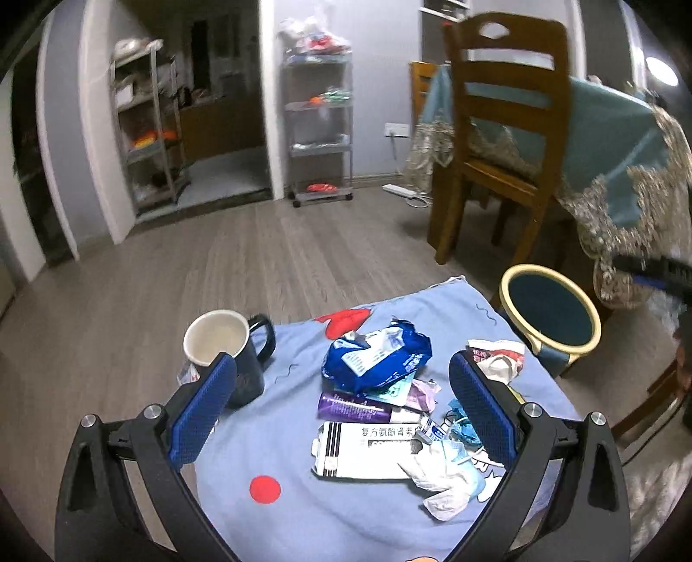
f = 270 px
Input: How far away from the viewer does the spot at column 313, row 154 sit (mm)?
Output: 1280 mm
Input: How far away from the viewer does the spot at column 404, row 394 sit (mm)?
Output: 302 mm
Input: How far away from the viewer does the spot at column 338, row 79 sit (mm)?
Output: 1120 mm
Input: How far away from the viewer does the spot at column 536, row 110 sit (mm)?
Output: 409 mm
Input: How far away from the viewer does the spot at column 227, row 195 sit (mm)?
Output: 1676 mm
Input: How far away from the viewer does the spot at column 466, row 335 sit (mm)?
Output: 409 mm
